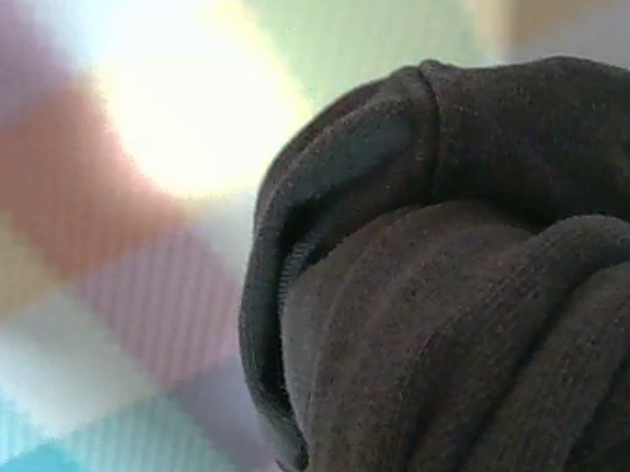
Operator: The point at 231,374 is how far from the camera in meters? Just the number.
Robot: 0.451
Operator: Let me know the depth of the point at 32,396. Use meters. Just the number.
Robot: 0.472
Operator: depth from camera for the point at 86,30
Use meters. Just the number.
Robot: 0.353
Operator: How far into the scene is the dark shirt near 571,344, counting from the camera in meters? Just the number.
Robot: 0.070
